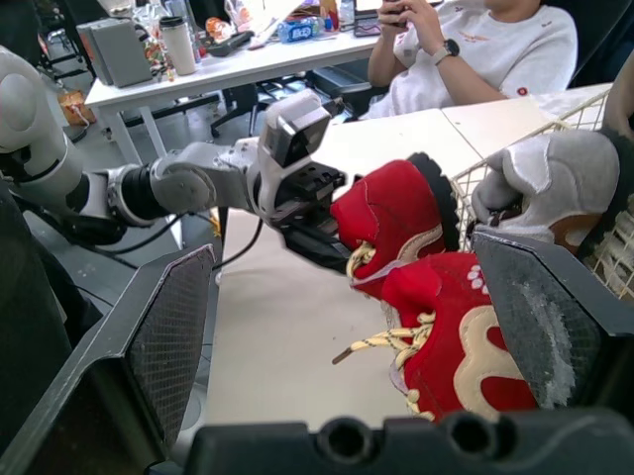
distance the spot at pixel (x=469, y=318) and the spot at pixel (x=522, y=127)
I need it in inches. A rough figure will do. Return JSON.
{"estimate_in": 23}

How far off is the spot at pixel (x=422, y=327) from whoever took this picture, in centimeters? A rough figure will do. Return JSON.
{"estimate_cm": 20}

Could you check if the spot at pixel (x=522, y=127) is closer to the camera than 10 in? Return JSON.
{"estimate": false}

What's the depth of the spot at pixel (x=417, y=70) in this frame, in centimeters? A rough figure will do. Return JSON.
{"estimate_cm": 103}

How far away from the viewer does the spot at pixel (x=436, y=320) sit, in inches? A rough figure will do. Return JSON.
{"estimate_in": 7}

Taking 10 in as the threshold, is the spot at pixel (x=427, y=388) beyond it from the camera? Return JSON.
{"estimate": false}

